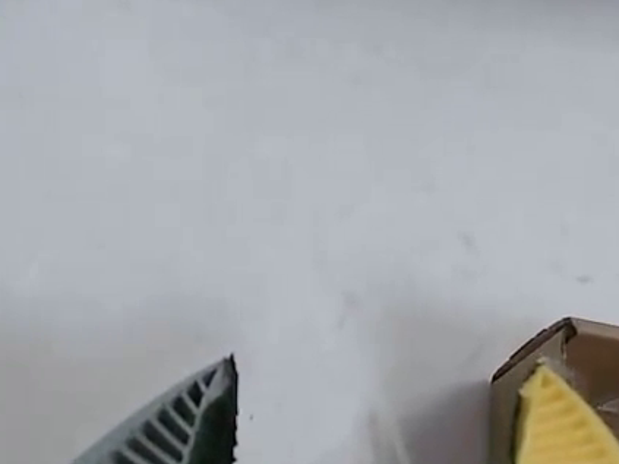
> distance from camera to pixel 215,284? No need to be exact. Tell me briefly.
Pixel 215,284 has a depth from the camera of 20 cm.
> Please report how much more distance separates the camera from pixel 529,37 than from pixel 132,113. No need to be exact. Answer in a sentence.
From the camera, pixel 529,37 is more distant than pixel 132,113 by 6 cm.
> Need the closer of pixel 378,75 and pixel 73,150 to the camera. Answer in a sentence.
When pixel 378,75 and pixel 73,150 are compared by distance to the camera, the closer is pixel 73,150.
> So how far away from us is pixel 60,2 in this picture? No need to be exact. Answer in a sentence.
From where the picture was taken, pixel 60,2 is about 22 cm away.
